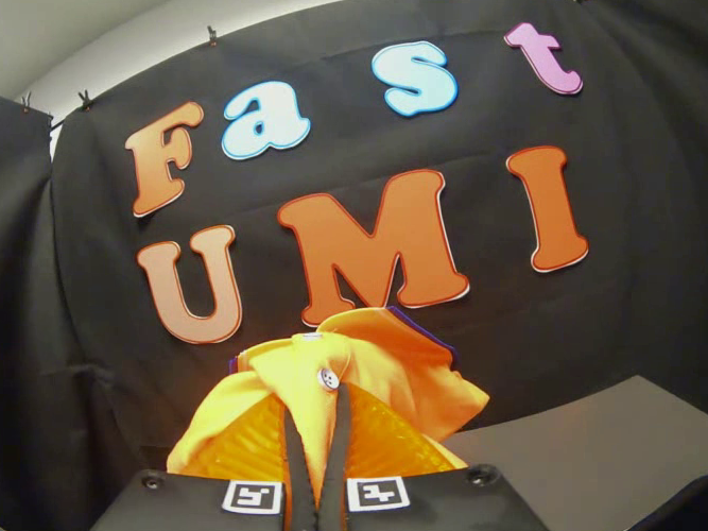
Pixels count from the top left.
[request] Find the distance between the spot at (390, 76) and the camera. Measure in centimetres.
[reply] Approximately 77.0 cm
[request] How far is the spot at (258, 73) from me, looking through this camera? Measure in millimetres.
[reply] Approximately 838 mm
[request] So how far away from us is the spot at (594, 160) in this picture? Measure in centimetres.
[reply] Approximately 67.8 cm
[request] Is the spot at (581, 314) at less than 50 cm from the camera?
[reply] No
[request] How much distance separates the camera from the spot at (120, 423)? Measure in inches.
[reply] Approximately 30.7 in
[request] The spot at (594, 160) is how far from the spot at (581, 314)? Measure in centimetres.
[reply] Approximately 42.9 cm
